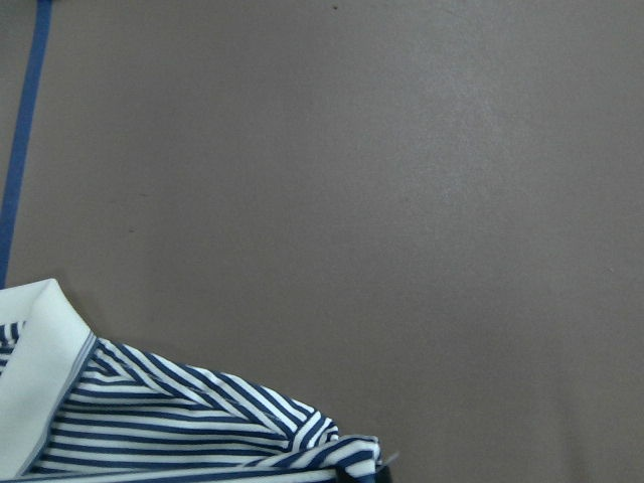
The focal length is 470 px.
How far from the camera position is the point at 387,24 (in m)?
0.276

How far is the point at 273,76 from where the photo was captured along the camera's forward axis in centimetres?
27.3

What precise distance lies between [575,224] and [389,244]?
9.5 cm

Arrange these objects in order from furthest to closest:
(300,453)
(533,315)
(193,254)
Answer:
(193,254) > (533,315) > (300,453)

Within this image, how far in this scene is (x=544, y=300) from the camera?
231 millimetres

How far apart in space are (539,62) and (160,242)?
0.234 metres

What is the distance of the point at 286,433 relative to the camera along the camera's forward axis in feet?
0.703

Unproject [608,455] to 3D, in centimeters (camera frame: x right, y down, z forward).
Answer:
(13.1, 9.9, 21.2)

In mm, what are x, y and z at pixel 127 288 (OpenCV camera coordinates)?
(-105, 26, 248)

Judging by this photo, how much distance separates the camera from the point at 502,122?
256mm

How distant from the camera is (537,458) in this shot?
0.214 metres

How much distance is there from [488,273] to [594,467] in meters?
0.099

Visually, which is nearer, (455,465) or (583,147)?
(455,465)

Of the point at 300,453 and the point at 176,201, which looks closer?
the point at 300,453

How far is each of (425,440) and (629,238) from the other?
0.473ft

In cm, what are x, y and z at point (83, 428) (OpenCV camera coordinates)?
(-11.8, 9.2, 22.8)

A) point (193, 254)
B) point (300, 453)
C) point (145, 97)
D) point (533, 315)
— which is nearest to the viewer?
point (300, 453)

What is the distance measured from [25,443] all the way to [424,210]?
231mm

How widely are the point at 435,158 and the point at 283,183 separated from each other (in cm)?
8.4

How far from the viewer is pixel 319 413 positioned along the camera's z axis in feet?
0.733

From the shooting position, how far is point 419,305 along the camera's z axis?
9.25 inches

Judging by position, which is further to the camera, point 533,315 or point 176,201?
point 176,201

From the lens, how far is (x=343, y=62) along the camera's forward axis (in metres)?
0.272
